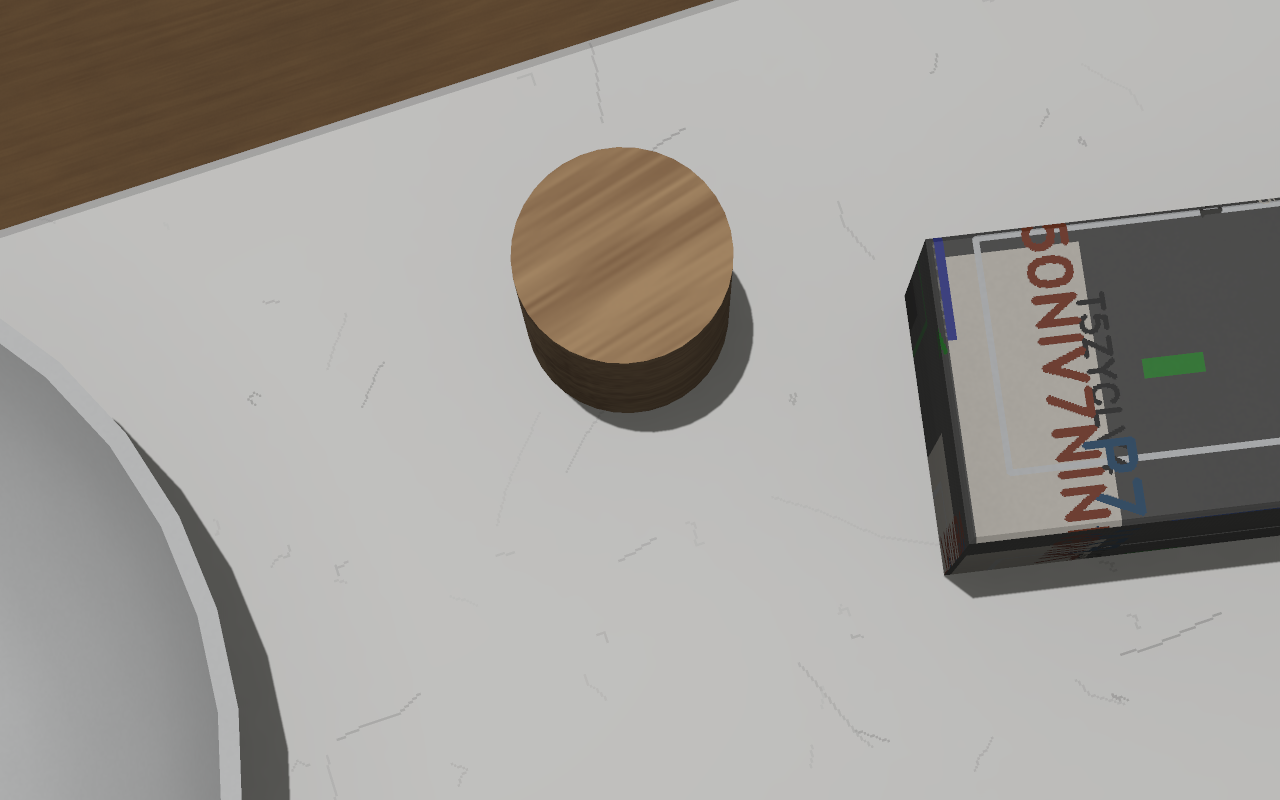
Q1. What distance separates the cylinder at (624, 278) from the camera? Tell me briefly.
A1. Close to 37.4cm.

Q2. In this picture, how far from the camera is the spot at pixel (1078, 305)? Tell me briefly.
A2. 37.3cm.

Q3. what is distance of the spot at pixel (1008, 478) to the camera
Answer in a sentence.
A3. The camera is 36.9cm from the spot at pixel (1008, 478).

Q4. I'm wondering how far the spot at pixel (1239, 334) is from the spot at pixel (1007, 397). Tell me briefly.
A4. About 3.5cm.

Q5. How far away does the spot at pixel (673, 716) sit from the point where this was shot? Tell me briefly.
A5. Depth: 40.0cm.

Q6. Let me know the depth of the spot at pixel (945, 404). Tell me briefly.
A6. Maybe 37.6cm.

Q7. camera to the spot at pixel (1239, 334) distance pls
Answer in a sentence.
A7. That's 37.2cm.

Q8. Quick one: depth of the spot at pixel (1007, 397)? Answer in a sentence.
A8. Its depth is about 37.1cm.

